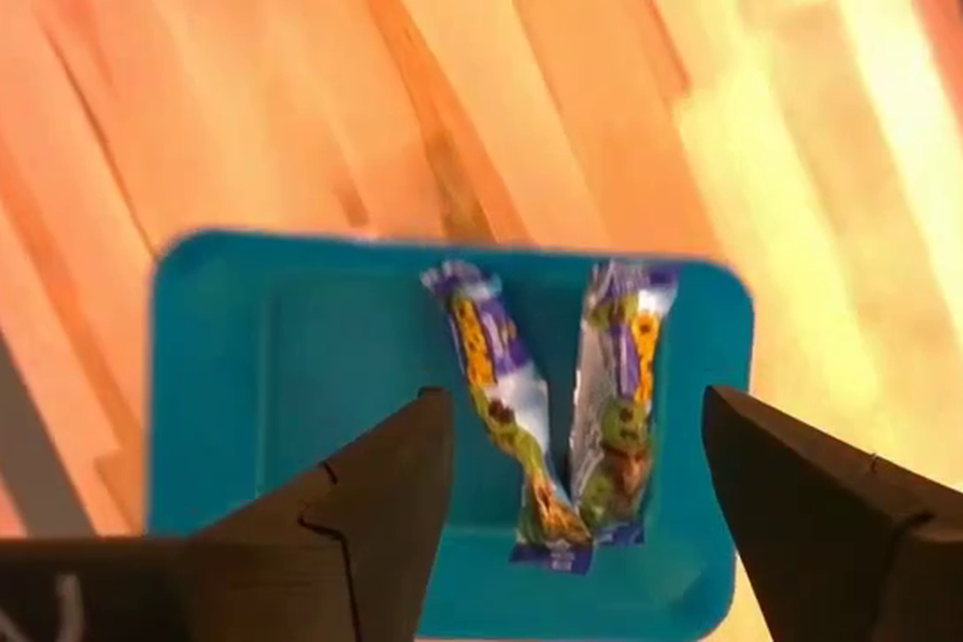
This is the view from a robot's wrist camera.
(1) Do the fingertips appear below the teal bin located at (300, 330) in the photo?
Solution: Yes.
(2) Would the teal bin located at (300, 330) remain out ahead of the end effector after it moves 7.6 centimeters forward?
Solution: yes
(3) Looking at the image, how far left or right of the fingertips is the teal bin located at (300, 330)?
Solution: To line the gripper up with the teal bin located at (300, 330), it needs to move 10.8 centimeters left.
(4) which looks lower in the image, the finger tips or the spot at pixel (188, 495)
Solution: In the image, the spot at pixel (188, 495) appears lower than the finger tips.
